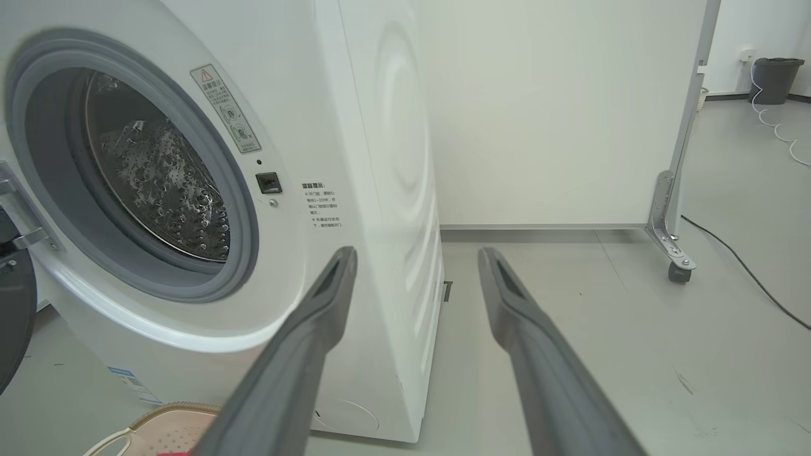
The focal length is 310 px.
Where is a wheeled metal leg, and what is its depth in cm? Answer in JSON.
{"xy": [682, 266], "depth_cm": 68.7}
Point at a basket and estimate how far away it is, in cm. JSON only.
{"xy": [167, 431], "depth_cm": 44.1}
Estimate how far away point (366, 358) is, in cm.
37.3
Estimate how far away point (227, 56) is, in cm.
22.2
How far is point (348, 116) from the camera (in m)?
0.25
